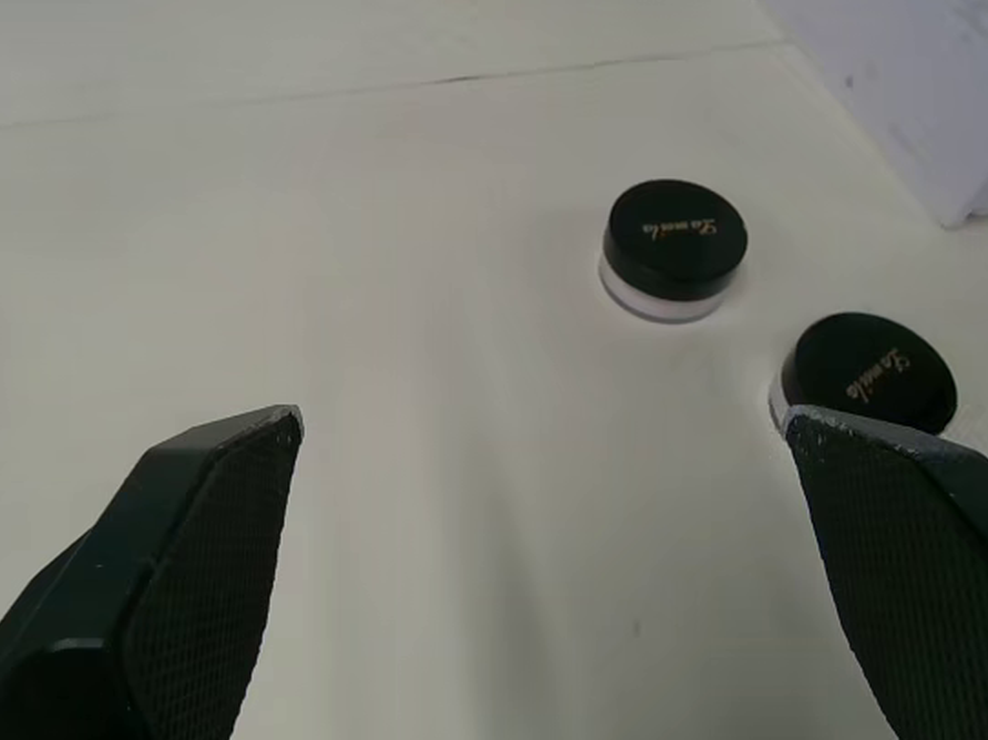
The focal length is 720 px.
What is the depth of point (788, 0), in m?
0.362
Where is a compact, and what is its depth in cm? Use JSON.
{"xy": [679, 239], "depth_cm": 26.2}
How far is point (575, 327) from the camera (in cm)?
27.5
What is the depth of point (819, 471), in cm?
9.3
